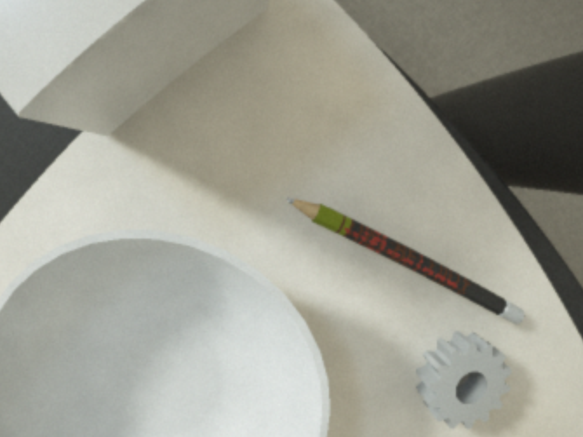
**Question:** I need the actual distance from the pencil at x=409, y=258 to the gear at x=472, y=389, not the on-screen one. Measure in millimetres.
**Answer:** 73 millimeters

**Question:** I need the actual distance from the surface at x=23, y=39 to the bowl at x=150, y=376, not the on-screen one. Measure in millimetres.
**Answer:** 154 millimeters

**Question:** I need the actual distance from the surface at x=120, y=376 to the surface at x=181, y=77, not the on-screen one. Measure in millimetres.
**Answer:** 133 millimeters

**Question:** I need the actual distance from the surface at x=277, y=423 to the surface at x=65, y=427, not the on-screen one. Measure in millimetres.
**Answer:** 97 millimeters

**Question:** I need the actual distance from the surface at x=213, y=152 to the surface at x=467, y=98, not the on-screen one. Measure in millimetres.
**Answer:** 253 millimeters

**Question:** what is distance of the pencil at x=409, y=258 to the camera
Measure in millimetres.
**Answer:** 213 millimeters

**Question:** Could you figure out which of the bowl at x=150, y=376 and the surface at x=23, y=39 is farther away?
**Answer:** the bowl at x=150, y=376

